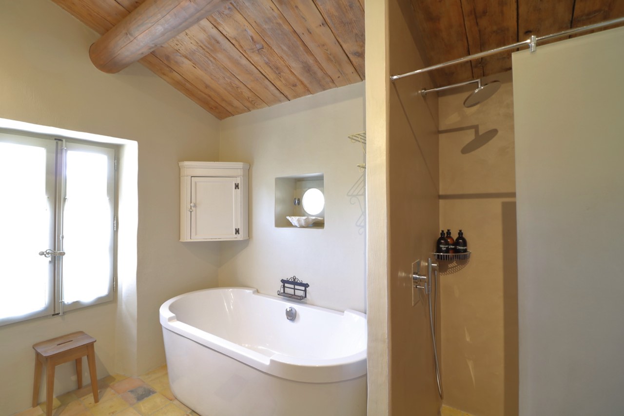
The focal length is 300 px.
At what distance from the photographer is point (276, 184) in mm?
2928

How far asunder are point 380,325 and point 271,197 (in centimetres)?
189

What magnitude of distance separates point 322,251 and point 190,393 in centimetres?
144

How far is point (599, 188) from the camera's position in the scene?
101 cm

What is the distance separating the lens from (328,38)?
204cm

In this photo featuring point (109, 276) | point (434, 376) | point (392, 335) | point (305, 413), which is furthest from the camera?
point (109, 276)

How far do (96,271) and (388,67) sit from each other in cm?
290

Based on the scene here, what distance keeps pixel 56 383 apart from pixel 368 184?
2942 millimetres

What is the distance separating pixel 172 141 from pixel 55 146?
2.92 ft

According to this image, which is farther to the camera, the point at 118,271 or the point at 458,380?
the point at 118,271

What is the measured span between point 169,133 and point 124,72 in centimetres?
61

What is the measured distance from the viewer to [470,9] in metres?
1.64

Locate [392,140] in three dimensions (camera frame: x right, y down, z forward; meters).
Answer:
(0.36, -0.30, 1.35)

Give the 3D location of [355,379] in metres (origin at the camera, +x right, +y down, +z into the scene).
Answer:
(0.23, 0.92, 1.59)

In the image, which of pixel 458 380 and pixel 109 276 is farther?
pixel 109 276

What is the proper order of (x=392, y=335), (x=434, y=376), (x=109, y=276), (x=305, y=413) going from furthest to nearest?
1. (x=109, y=276)
2. (x=434, y=376)
3. (x=305, y=413)
4. (x=392, y=335)

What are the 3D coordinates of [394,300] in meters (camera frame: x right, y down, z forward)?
(0.37, 0.41, 1.34)

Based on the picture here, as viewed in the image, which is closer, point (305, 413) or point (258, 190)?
point (305, 413)

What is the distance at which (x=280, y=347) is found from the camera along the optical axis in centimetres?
269

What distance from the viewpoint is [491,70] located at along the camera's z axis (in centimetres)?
210

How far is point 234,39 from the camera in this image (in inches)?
87.1

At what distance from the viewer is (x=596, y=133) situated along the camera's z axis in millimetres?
1015

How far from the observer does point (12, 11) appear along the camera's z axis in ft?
6.60
